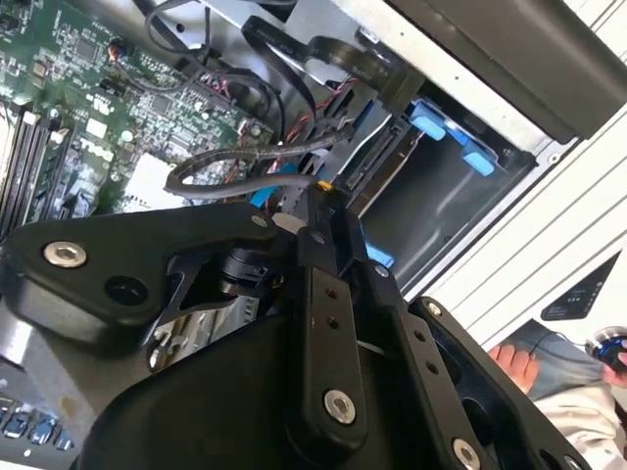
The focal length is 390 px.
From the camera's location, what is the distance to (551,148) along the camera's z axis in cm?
16.8

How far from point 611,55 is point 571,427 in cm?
79.3

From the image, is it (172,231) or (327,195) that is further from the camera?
(327,195)

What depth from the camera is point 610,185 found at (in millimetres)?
368

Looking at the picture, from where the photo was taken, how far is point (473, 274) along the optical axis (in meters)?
0.426

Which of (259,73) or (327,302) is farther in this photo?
(259,73)

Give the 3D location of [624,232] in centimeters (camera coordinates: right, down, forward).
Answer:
(32.9, -0.1, 40.4)

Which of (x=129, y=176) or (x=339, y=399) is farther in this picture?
(x=129, y=176)

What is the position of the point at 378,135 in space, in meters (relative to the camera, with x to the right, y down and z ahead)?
(0.032, -0.047, 0.185)

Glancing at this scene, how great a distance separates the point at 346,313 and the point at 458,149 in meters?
0.184

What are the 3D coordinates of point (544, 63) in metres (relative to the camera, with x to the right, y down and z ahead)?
(0.090, -0.066, 0.149)

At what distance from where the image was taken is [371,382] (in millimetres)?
85

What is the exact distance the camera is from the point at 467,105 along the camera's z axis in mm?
157

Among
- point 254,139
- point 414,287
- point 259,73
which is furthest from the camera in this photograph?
point 254,139

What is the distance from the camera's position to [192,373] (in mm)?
67

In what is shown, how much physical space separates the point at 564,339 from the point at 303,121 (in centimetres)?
69.0

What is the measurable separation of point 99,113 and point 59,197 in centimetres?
9.1

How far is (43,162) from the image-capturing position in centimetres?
29.8

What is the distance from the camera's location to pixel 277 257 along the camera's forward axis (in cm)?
11.0

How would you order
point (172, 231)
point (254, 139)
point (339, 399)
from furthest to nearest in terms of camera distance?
point (254, 139)
point (172, 231)
point (339, 399)

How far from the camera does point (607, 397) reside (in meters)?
0.757

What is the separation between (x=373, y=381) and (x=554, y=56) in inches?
5.62

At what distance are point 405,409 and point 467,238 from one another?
13.5 centimetres
